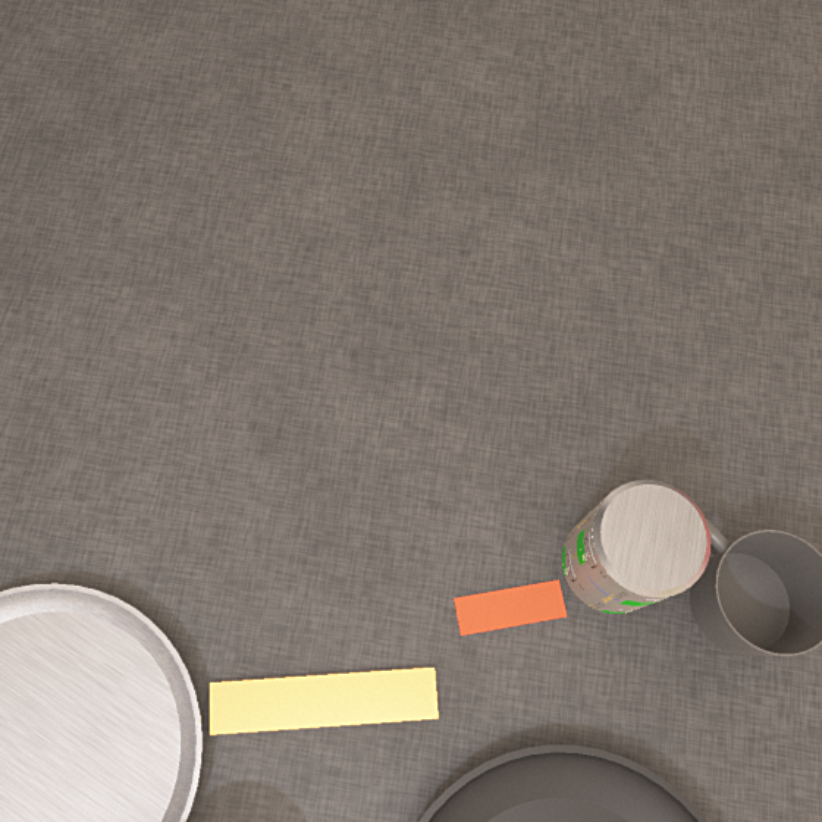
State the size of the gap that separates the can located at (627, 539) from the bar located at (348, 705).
4 inches
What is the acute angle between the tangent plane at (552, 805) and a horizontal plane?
1 degree
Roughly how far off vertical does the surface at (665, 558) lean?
90 degrees
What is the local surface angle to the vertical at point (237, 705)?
90 degrees
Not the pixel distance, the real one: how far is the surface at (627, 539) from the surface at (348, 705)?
9 inches
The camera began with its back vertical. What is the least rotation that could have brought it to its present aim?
71 degrees
